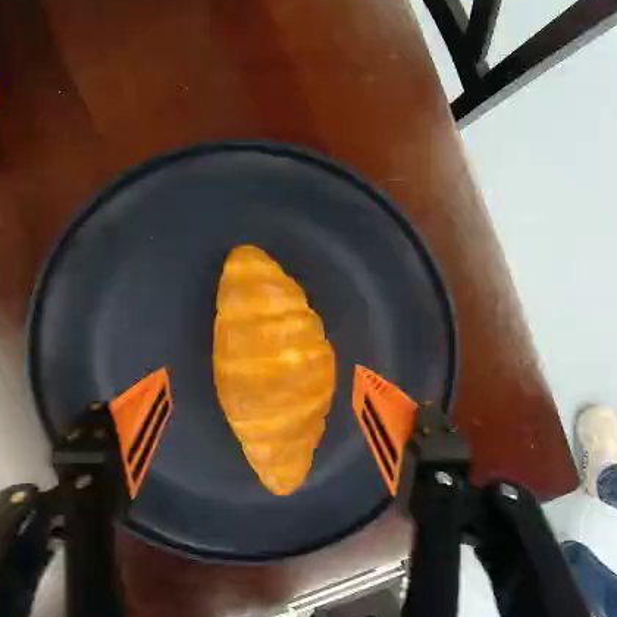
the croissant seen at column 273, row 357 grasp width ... 2.6 in
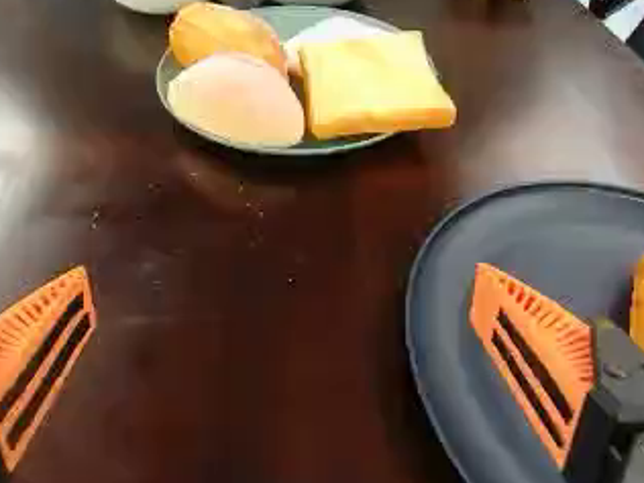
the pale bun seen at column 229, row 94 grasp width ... 2.7 in
